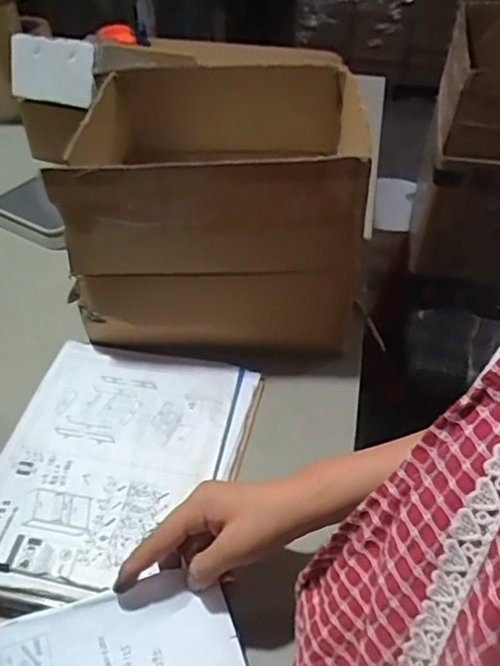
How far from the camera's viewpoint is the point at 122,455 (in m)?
0.58

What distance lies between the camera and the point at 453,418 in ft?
0.78

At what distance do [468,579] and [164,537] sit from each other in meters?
0.28

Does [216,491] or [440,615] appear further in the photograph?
[216,491]

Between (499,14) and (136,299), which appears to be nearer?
(136,299)

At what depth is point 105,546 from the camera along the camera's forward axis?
0.51 metres

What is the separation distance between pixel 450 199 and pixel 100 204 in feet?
2.36

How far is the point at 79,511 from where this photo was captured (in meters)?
0.53

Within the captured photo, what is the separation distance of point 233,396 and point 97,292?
0.608ft

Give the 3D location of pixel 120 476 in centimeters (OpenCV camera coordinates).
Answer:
(-12.5, 13.9, 56.2)

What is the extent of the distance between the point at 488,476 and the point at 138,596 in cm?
33.4

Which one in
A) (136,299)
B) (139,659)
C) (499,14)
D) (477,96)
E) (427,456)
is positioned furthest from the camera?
(499,14)

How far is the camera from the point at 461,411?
0.773 ft

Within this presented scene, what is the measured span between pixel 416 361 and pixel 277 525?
0.71 metres

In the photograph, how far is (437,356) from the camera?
1.08m

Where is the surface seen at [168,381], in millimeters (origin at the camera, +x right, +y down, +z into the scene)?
(-91, 54, 652)

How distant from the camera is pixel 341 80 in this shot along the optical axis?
711 mm

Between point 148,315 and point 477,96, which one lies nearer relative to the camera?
point 148,315

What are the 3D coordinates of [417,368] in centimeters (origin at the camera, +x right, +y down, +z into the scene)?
(29.6, 6.5, 106.1)

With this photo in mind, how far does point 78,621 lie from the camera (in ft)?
1.45

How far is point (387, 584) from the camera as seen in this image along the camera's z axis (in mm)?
235

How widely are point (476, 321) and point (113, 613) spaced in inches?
35.59

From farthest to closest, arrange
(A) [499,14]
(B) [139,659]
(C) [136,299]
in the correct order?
(A) [499,14], (C) [136,299], (B) [139,659]
